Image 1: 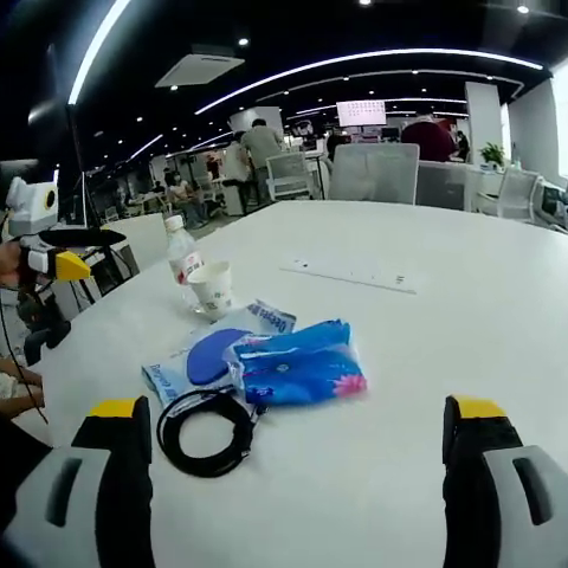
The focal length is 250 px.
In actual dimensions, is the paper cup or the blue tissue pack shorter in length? the paper cup
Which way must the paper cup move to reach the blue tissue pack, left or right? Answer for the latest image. right
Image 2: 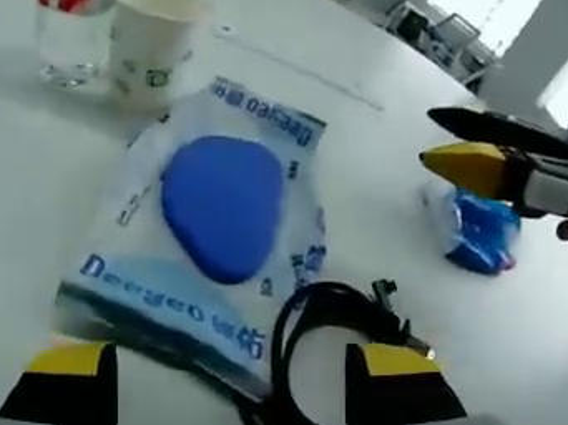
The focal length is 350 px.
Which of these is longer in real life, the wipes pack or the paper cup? the wipes pack
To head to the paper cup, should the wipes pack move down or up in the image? up
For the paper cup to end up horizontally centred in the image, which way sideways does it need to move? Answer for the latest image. right
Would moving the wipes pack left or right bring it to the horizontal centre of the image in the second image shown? right
